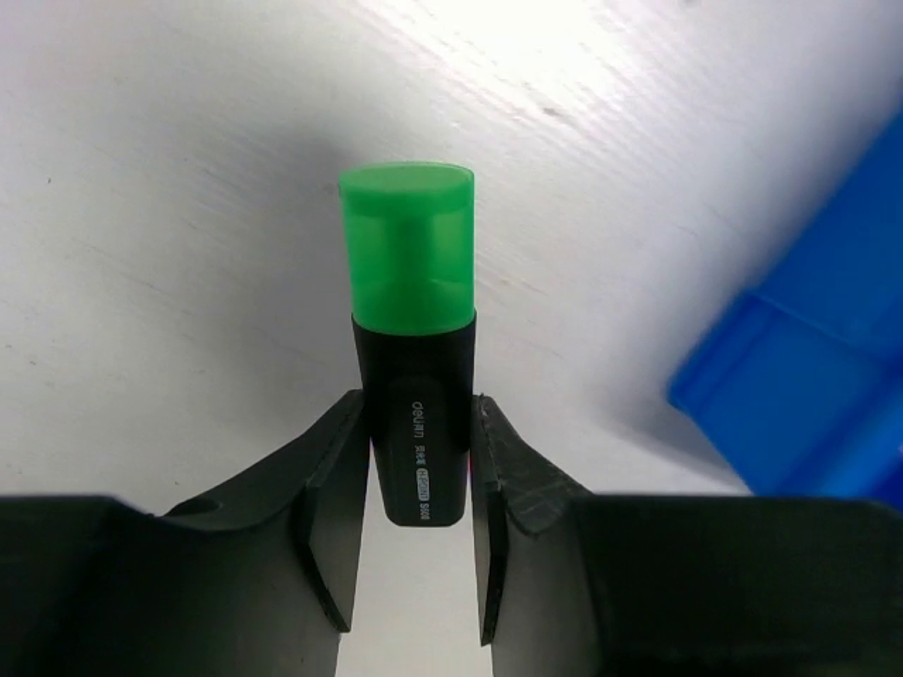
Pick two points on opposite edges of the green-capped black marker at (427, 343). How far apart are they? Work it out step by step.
Actual span ≈ 2.6 cm
Opposite edges: (357, 344), (473, 343)
Span in pixels = √((473 − 357)² + (344 − 343)²) = 116 px
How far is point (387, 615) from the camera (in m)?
0.277
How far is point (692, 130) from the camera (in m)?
0.181
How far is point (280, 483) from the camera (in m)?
0.087
